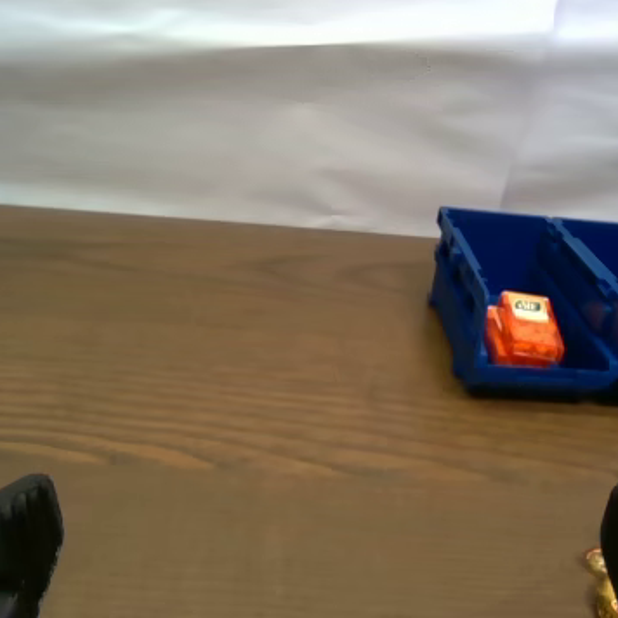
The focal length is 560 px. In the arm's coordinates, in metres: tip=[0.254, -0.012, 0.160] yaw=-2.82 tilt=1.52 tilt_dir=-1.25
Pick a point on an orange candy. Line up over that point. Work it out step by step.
Orange candy: at (523, 330)
Spot straight below the gripper: below the image
Error right in the image ≈ 0.135 m
Error up in the image ≈ 0.273 m
Image right, in the arm's axes = (cos(yaw), sin(yaw)) = (cos(-2.82), sin(-2.82)) = (-0.949, -0.316)
Image up, in the arm's axes = (-sin(yaw), cos(yaw)) = (0.316, -0.949)
Move = error right × image right + error up × image up = 0.135 × (-0.949, -0.316) + 0.273 × (0.316, -0.949) = (-0.042, -0.302) m
New position = tip + move = (0.254, -0.012) + (-0.042, -0.302) = (0.212, -0.314) m
Length of the move = √((-0.042)² + (-0.302)²) = 0.305 m
Lined up before the move (within 0.02 m)? 0.305 ≥ 0.02, so no
